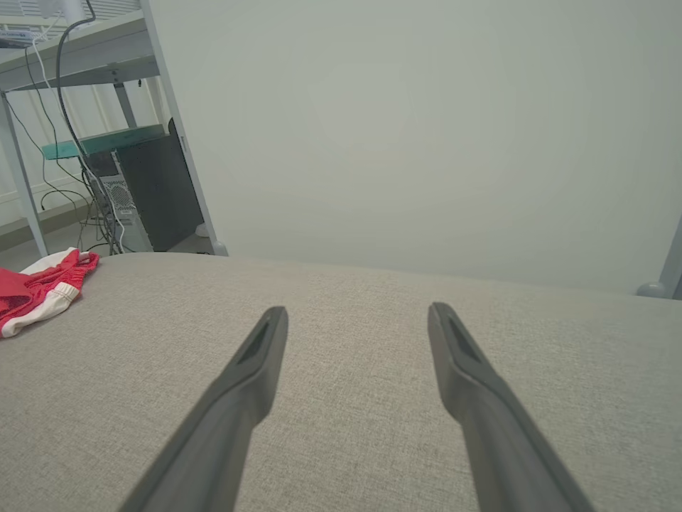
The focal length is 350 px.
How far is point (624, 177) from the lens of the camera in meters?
0.517

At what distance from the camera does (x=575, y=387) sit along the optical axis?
0.230 meters

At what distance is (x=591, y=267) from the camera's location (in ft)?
1.944

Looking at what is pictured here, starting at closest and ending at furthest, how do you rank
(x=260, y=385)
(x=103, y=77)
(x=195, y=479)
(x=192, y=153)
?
(x=195, y=479)
(x=260, y=385)
(x=192, y=153)
(x=103, y=77)

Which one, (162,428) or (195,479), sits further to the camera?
(162,428)

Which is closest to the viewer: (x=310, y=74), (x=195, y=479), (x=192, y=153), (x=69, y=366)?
(x=195, y=479)

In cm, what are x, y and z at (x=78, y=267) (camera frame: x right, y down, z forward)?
(-37.6, 1.6, 50.7)

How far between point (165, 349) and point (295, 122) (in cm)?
48.6

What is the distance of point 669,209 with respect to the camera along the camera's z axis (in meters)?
0.513

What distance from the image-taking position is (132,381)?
0.281 metres

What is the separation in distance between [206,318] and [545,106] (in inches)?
21.66

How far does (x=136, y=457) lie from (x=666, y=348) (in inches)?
15.14

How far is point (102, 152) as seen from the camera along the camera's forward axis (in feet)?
3.568

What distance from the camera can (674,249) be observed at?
53.4cm

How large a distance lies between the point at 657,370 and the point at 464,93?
45.7cm

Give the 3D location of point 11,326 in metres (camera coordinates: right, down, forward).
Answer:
(-0.342, 0.073, 0.362)

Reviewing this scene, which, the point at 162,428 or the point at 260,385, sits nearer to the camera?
the point at 260,385

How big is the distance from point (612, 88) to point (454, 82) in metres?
0.221

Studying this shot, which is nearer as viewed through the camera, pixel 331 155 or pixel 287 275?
pixel 287 275

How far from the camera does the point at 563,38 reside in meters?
0.470

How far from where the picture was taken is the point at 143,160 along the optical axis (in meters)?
1.193

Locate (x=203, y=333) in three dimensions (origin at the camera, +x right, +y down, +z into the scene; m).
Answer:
(-0.128, 0.072, 0.330)

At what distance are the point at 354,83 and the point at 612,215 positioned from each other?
0.474m
